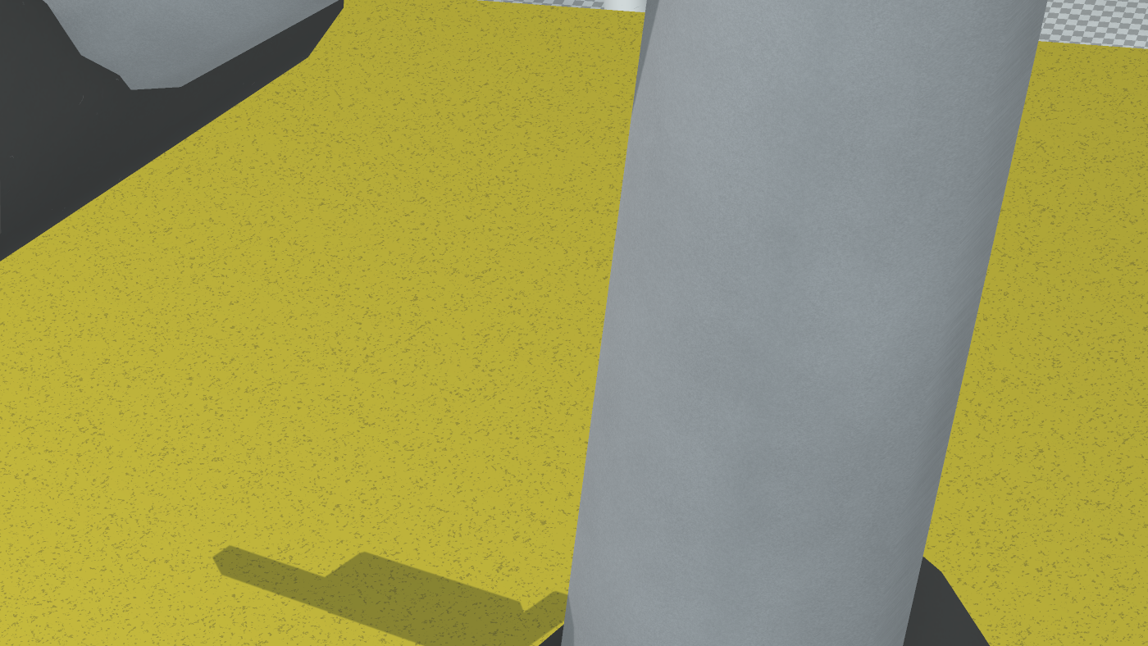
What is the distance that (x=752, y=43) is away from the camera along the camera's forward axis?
2.260 ft

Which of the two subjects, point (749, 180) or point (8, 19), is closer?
point (749, 180)

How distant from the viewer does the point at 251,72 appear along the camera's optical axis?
83.2cm

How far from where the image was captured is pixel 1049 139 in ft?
4.53

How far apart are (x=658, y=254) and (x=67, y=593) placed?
1.694 feet

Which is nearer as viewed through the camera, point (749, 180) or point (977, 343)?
point (749, 180)

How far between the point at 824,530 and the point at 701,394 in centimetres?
4.3

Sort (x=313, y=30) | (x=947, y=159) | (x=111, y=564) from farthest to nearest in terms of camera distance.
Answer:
(x=111, y=564) > (x=313, y=30) > (x=947, y=159)

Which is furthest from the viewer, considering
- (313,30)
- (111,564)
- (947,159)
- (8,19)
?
(111,564)

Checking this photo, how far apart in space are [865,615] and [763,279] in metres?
0.10

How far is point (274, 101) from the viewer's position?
1.46 m

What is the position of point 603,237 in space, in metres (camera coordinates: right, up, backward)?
(0.011, 0.031, -1.355)

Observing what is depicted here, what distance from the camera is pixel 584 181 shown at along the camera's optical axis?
4.551 ft

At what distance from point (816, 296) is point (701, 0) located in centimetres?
6.6

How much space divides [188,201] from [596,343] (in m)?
0.19

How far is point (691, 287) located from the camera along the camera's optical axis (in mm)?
735

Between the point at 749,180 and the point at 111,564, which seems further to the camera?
the point at 111,564

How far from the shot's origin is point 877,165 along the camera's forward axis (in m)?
0.70

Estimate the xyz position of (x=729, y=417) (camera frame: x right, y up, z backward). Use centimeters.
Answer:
(3.1, -1.9, -75.0)

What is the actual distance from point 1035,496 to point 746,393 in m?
0.48

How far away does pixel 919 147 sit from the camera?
0.70 metres

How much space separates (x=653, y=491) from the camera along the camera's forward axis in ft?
2.54

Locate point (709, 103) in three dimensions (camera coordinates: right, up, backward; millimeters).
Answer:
(25, 41, -706)
